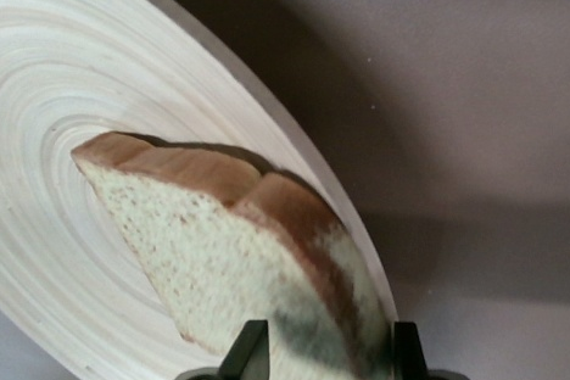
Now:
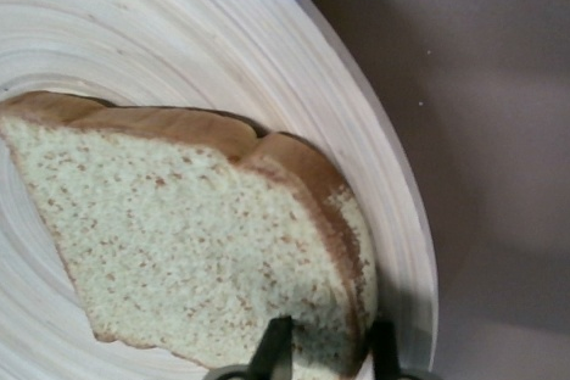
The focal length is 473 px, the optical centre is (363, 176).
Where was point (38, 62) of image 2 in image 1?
[69, 106]
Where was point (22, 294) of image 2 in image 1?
[100, 292]
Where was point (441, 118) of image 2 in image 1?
[390, 121]
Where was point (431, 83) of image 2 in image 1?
[374, 89]
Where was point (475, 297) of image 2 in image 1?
[459, 284]
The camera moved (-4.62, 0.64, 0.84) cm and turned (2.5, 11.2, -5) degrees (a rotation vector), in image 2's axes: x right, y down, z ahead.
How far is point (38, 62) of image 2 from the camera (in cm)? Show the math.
Same point in image 1: (69, 106)
Lens distortion: small
Corrected for the turn = (69, 106) rotated by (-2.5, -11.2, 5) degrees = (-68, 84)
Disparity in x = -68 - 38 = -106 px
Pixels from centre = -68 - 363 = -431 px
Depth = (focal length * move right - pixels from centre * move ahead) / disparity = (473 * (-4.62) - (-431) * 0.84) / (-106) = (-2185.26 - (-362.04)) / (-106) = -1823.22 / (-106) = 17.2 cm
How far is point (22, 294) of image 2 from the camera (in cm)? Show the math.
Same point in image 1: (100, 292)
Lens distortion: small
Corrected for the turn = (100, 292) rotated by (-2.5, -11.2, 5) degrees = (-54, 302)
Disparity in x = -54 - 22 = -76 px
Pixels from centre = -54 - 363 = -417 px
Depth = (focal length * move right - pixels from centre * move ahead) / disparity = (473 * (-4.62) - (-417) * 0.84) / (-76) = (-2185.26 - (-350.28)) / (-76) = -1834.98 / (-76) = 24.1 cm
